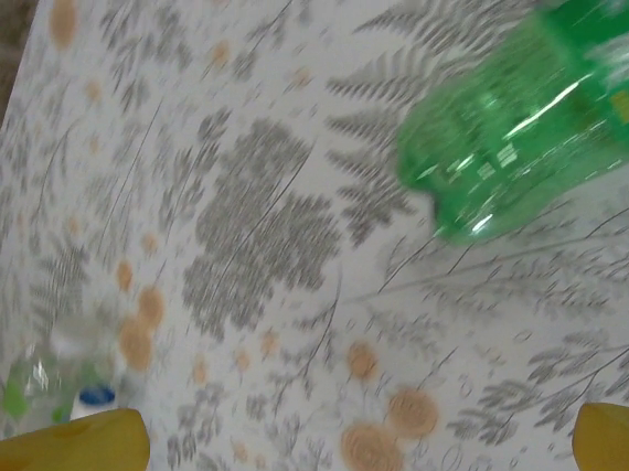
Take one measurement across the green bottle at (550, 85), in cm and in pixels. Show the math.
True size: about 5.4 cm
Edges: (516, 28), (602, 173)
Size in the image = sqrt((602 - 516)^2 + (173 - 28)^2) = 169 px
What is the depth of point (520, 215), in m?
0.160
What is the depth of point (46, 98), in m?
0.371
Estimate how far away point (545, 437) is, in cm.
19.6
